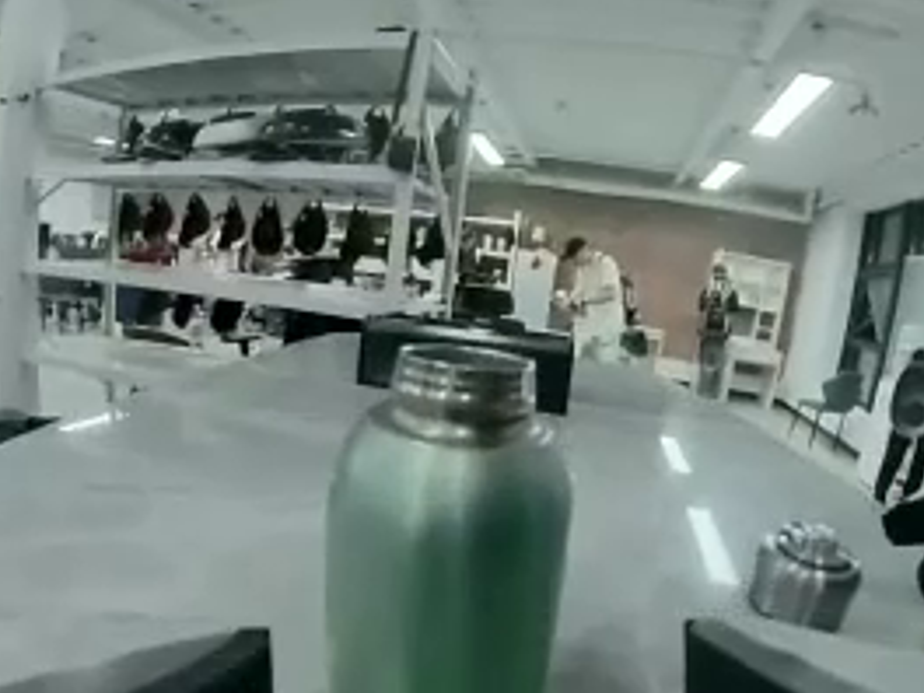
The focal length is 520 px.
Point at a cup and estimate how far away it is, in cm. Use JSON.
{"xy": [449, 551], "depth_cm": 13.2}
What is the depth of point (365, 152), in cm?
183.7
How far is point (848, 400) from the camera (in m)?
4.58
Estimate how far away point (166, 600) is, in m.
0.20
